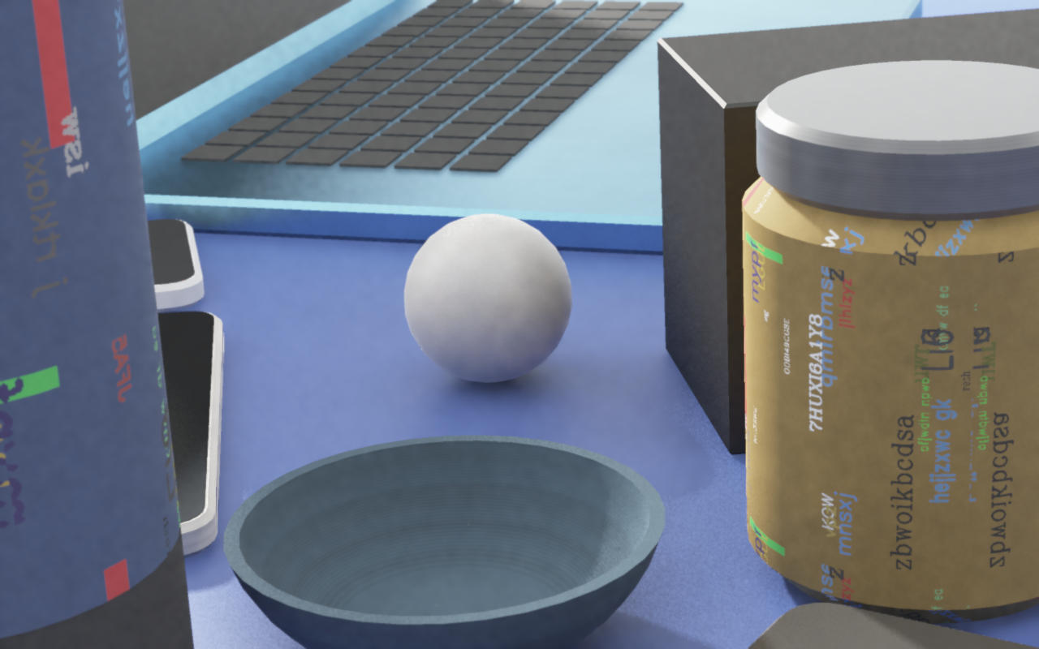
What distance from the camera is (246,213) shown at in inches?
26.68

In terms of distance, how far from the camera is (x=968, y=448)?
40.1cm

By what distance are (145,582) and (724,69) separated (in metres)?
0.205

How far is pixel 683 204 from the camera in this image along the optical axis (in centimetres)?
52.6

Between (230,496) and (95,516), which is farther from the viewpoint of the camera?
(230,496)

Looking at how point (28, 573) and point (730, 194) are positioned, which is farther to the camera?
point (730, 194)

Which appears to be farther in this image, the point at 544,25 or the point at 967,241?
the point at 544,25

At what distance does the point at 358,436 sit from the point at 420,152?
21.4 centimetres

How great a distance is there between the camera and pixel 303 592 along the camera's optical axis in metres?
0.426

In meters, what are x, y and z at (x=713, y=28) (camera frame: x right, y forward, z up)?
(0.079, 0.879, 0.120)

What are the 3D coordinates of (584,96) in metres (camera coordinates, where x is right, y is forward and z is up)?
(0.024, 0.782, 0.082)

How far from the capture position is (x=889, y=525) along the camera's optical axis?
1.340 feet

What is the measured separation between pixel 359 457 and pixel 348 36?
474mm

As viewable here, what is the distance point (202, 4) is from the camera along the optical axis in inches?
31.78

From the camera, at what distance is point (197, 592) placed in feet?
1.469

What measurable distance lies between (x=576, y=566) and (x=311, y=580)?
0.053 m

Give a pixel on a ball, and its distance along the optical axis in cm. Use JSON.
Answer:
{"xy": [488, 298], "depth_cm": 52.7}

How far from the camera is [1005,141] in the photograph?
0.386 metres
